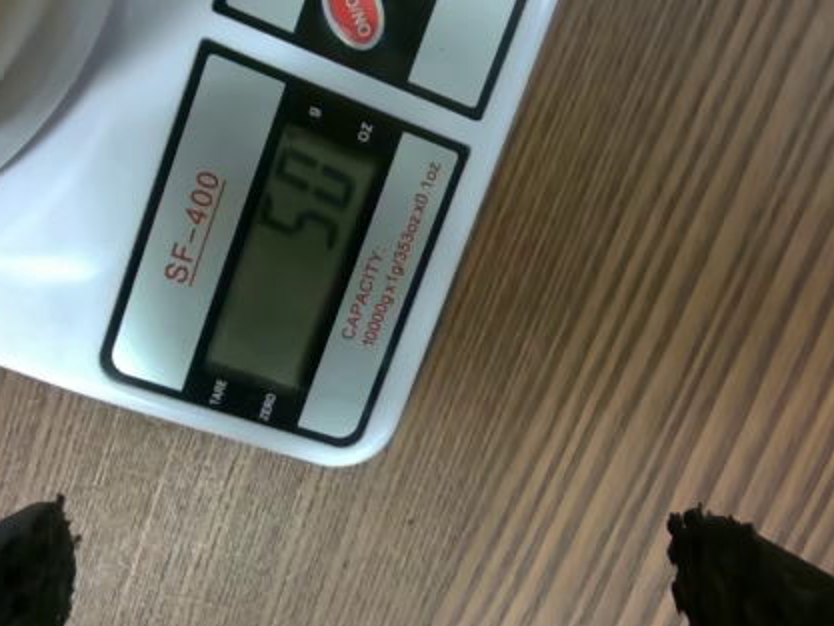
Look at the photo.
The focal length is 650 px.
Facing the same way as the lens, would the scale at (195, 263) be off to your left or right?
A. left
B. right
Answer: A. left
After spinning the image a half circle, would the scale at (195, 263) lie right or left of centre?
A. right
B. left
Answer: A. right
